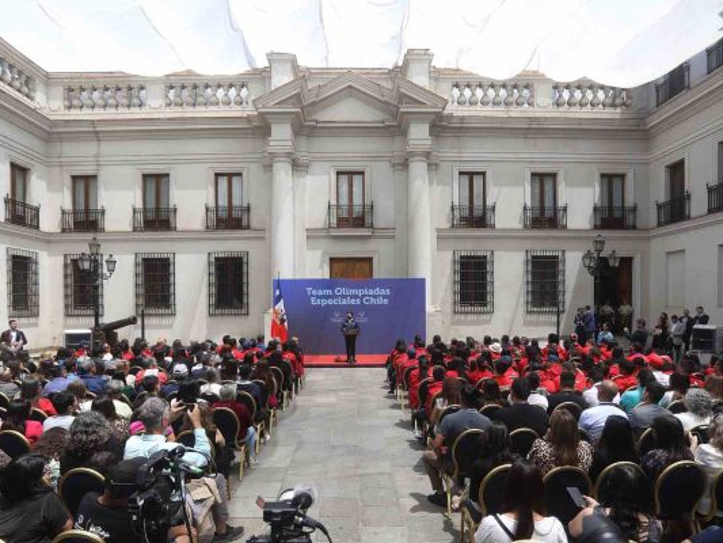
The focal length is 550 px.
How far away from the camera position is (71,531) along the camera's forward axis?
3145mm

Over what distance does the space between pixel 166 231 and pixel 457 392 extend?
54.4ft

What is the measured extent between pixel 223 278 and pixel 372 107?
8386mm

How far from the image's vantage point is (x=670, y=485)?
3890 millimetres

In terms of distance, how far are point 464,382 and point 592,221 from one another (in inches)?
631

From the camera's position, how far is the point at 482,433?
15.4 feet

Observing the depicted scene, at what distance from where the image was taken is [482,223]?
20802mm

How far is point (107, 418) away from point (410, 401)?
5267 mm

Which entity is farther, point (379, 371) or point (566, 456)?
point (379, 371)

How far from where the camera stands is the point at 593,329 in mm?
18260

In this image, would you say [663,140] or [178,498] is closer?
[178,498]

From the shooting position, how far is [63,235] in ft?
67.4

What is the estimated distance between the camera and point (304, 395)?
12147 mm

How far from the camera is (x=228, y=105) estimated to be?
20681 millimetres

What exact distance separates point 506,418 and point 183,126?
59.6 ft

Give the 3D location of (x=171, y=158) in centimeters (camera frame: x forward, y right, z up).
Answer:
(2057, -705, 420)

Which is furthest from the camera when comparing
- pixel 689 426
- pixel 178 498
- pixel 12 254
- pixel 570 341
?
pixel 12 254

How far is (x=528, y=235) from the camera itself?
20.6 meters

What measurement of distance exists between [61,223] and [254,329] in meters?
8.22

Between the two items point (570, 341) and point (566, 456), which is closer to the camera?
point (566, 456)

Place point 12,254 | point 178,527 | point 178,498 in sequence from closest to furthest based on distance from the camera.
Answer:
point 178,498
point 178,527
point 12,254

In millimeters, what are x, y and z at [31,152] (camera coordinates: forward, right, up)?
(19516, -11607, 4181)

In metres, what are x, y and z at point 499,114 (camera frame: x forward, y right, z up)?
(20.33, 5.07, 5.74)
